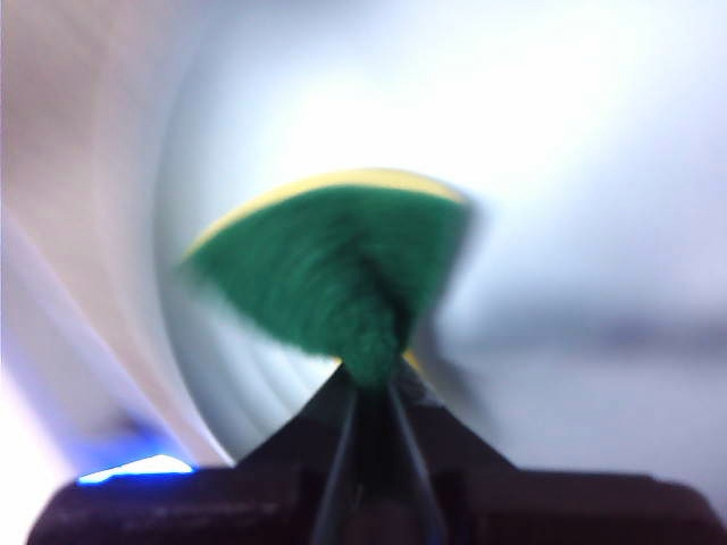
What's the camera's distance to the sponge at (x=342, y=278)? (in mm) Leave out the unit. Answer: 191
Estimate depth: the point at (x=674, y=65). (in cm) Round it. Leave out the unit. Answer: 13
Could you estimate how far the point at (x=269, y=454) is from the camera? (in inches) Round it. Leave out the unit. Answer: 3
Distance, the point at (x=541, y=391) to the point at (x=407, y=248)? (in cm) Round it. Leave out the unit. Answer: 7
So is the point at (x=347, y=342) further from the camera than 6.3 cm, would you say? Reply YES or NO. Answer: YES
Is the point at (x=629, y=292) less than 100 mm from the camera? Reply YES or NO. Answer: NO
